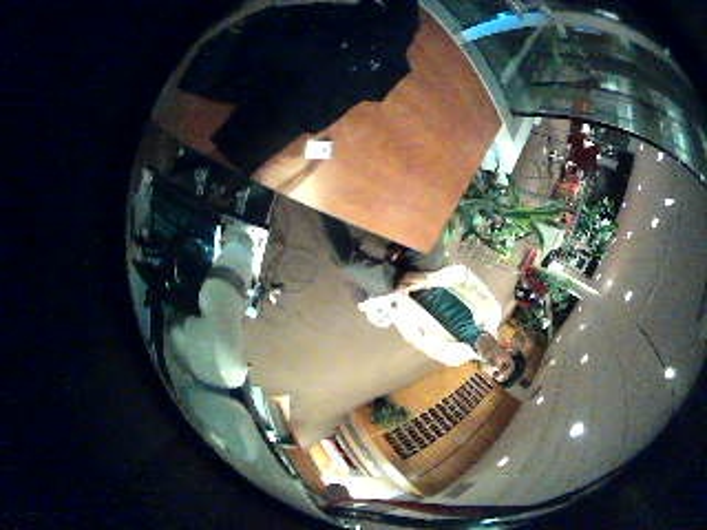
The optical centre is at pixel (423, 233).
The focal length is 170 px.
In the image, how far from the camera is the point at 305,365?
1311 mm

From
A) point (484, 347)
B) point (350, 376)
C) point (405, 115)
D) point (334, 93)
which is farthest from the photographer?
point (350, 376)

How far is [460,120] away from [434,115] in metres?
0.105

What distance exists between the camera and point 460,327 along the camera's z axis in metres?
0.796

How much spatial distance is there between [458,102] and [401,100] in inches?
7.65

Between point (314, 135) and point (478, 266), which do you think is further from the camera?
point (478, 266)

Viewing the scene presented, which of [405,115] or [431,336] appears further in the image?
[431,336]

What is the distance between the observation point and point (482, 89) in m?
0.432

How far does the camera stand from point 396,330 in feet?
6.594

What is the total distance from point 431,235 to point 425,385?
4993 millimetres

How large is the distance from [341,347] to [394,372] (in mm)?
1724

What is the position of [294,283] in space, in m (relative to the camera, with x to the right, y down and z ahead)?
(-0.976, 0.381, 1.021)

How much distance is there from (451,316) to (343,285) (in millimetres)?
961

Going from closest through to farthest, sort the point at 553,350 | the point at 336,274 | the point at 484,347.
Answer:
the point at 484,347 < the point at 336,274 < the point at 553,350

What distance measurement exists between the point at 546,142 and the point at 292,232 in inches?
174.98

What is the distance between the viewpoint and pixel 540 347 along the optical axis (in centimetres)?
498.1

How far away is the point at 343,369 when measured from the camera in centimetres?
170.9

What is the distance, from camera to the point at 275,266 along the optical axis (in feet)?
2.914

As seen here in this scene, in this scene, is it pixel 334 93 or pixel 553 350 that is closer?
pixel 334 93

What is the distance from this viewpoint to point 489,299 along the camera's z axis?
88.9 centimetres

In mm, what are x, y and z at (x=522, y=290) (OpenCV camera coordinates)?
(3407, 1982, 5059)

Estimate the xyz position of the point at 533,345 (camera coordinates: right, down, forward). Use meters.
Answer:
(4.554, 4.684, 5.243)

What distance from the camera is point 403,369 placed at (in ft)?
8.945
